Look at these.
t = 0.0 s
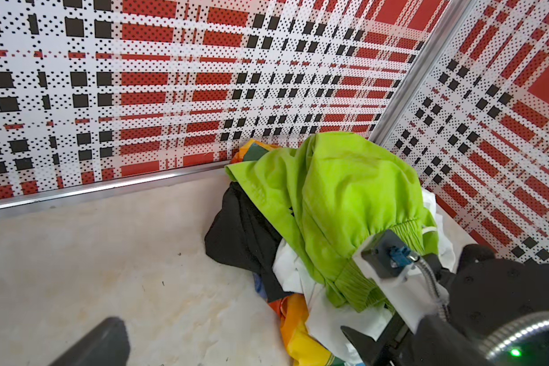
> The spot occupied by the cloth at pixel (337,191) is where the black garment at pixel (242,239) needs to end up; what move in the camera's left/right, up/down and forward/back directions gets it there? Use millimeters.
right 134 / up 68 / back 24
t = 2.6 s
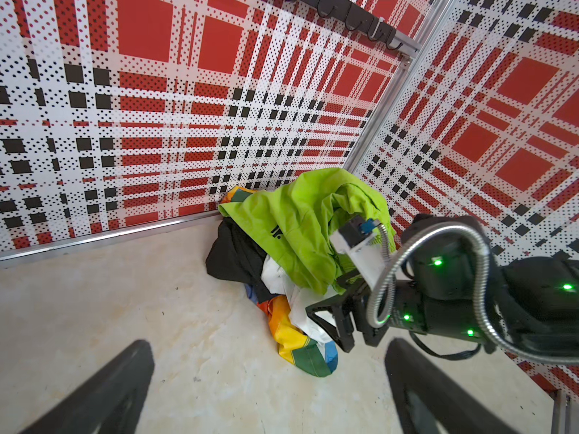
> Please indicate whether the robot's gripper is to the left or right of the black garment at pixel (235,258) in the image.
right
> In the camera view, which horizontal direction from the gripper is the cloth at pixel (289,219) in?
right
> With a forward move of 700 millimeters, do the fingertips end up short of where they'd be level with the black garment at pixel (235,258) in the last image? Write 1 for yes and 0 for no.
0
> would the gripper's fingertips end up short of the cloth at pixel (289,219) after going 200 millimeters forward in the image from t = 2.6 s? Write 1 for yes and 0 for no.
1
